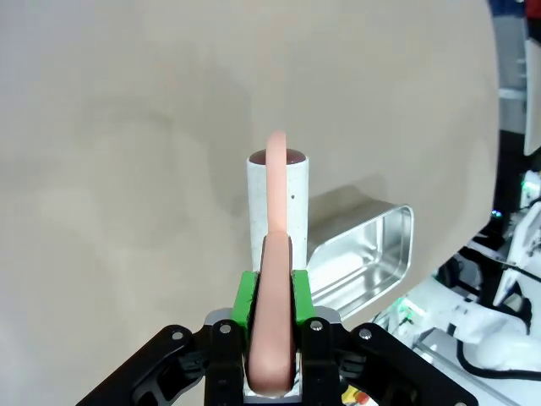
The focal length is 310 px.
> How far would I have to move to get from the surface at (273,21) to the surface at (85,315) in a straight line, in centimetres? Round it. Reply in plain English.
The direct distance between the surface at (273,21) and the surface at (85,315) works out to 37 cm.
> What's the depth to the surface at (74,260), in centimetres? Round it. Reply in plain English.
In camera coordinates, the surface at (74,260) has a depth of 25 cm.
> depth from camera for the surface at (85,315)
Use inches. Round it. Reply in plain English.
The surface at (85,315) lies at roughly 11 in from the camera.
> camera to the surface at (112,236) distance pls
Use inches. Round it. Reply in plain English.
In this image, the depth of the surface at (112,236) is roughly 10 in.
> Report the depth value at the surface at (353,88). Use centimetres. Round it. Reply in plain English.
The camera sees the surface at (353,88) at a depth of 36 cm.
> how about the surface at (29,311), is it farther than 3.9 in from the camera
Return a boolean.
true
